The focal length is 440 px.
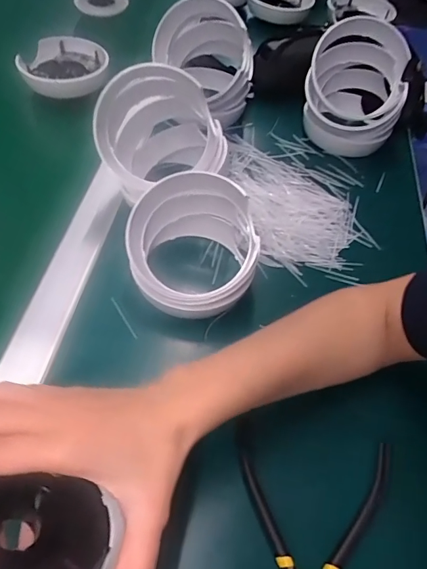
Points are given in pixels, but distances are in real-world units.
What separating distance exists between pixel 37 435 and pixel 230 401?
0.11m

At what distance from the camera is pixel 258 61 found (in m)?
0.59

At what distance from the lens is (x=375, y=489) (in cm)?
33.0

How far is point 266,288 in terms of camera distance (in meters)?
0.44

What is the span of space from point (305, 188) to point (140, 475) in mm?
393

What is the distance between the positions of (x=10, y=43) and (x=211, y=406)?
749mm

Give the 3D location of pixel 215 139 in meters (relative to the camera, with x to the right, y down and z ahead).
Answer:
(0.002, -0.142, 0.431)

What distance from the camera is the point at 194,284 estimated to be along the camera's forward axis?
52.7 cm

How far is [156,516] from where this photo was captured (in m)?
0.23

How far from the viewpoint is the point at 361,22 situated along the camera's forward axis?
51.5 centimetres

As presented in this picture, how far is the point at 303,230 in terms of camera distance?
48.4 cm

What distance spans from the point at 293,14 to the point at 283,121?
282mm

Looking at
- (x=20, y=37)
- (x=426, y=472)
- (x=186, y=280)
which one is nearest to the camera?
(x=426, y=472)

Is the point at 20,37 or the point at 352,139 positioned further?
the point at 20,37

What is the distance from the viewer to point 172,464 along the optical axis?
0.795ft

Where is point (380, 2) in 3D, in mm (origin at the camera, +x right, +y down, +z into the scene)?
(295, -500, 777)

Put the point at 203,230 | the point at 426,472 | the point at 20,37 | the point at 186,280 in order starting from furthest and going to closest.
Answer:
the point at 20,37 > the point at 186,280 > the point at 203,230 > the point at 426,472

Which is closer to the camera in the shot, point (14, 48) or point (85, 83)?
point (85, 83)

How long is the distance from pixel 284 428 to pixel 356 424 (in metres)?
0.06

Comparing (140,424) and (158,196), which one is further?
(158,196)

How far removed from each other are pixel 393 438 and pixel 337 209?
26.1 centimetres

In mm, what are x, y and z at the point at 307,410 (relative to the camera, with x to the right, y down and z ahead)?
(78, 106, 367)

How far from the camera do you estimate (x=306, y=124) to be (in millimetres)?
587
